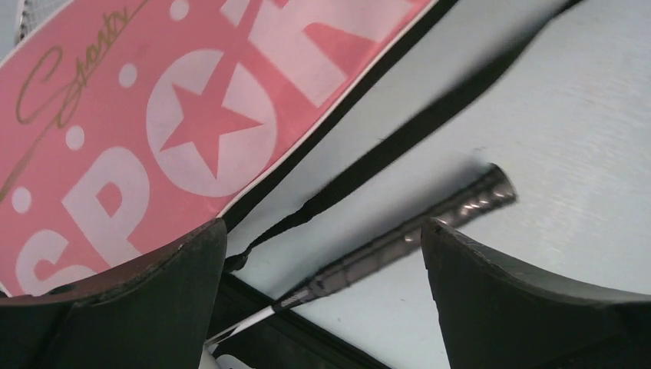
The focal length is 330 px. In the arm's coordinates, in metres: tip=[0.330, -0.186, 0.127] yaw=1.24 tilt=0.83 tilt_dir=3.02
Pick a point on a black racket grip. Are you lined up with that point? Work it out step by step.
Black racket grip: pixel (489, 194)
Where the gripper would land if lowered straight down: (358, 197)
Error right in the picture ≈ 0.091 m
Error up in the picture ≈ 0.006 m
Picture right, in the arm's axes = (cos(yaw), sin(yaw)) = (cos(1.24), sin(1.24)) = (0.325, 0.946)
Picture up, in the arm's axes = (-sin(yaw), cos(yaw)) = (-0.946, 0.325)
Move = error right × picture right + error up × picture up = 0.091 × (0.325, 0.946) + 0.006 × (-0.946, 0.325) = (0.024, 0.088) m
New position = tip + move = (0.330, -0.186) + (0.024, 0.088) = (0.354, -0.098) m
Length of the move = √(0.024² + 0.088²) = 0.091 m
Lined up (within 0.02 m)? 0.091 ≥ 0.02, so no
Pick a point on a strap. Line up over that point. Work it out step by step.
Strap: pixel (446, 107)
Where the gripper would land if lowered straight down: (358, 197)
Error right in the picture ≈ 0.066 m
Error up in the picture ≈ 0.067 m
Picture right, in the arm's axes = (cos(yaw), sin(yaw)) = (cos(1.24), sin(1.24)) = (0.325, 0.946)
Picture up, in the arm's axes = (-sin(yaw), cos(yaw)) = (-0.946, 0.325)
Move = error right × picture right + error up × picture up = 0.066 × (0.325, 0.946) + 0.067 × (-0.946, 0.325) = (-0.042, 0.084) m
New position = tip + move = (0.330, -0.186) + (-0.042, 0.084) = (0.288, -0.102) m
Length of the move = √((-0.042)² + 0.084²) = 0.094 m
Already lined up (within 0.02 m)? 0.094 ≥ 0.02, so no
